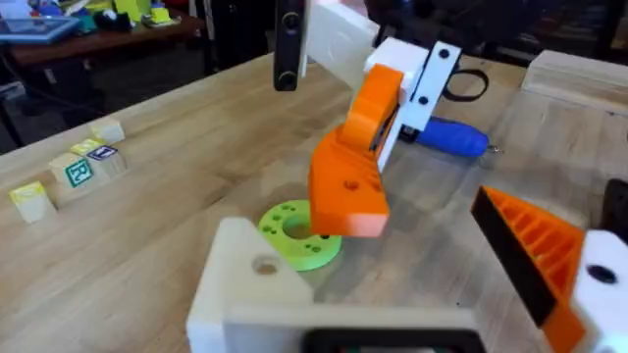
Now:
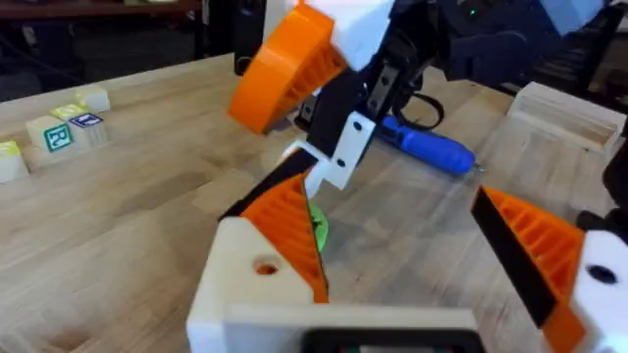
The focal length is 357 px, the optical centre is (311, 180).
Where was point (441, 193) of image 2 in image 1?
[457, 179]
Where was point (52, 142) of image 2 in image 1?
[74, 178]
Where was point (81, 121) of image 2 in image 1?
[98, 154]
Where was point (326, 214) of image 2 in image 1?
hidden
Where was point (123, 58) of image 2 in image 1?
[138, 84]
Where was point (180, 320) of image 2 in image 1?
hidden
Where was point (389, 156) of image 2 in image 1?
[402, 149]
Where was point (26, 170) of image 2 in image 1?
[53, 207]
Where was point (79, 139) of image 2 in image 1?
[99, 172]
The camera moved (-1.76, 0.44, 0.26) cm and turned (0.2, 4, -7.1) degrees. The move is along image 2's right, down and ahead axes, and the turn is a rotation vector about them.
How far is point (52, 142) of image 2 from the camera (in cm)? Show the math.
Match in image 1: (74, 178)
Lens distortion: small
With the camera's turn undone = (74, 178) rotated by (-0.2, -4, 7.1) degrees = (39, 147)
Parallax in x = 39 − 52 = -13 px
Pixels from centre = 39 − 311 = -272 px
Depth = (focal length × move right − pixels from centre × move ahead) ÷ parallax = (357 × (-1.76) − (-272) × 0.26) ÷ (-13) = (-628.32 − (-70.72)) ÷ (-13) = -557.6 ÷ (-13) = 42.9 cm
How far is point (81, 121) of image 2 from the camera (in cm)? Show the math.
Match in image 1: (98, 154)
Lens distortion: small
With the camera's turn undone = (98, 154) rotated by (-0.2, -4, 7.1) degrees = (68, 125)
Parallax in x = 68 − 81 = -13 px
Pixels from centre = 68 − 311 = -243 px
Depth = (focal length × move right − pixels from centre × move ahead) ÷ parallax = (357 × (-1.76) − (-243) × 0.26) ÷ (-13) = (-628.32 − (-63.18)) ÷ (-13) = -565.14 ÷ (-13) = 43.5 cm
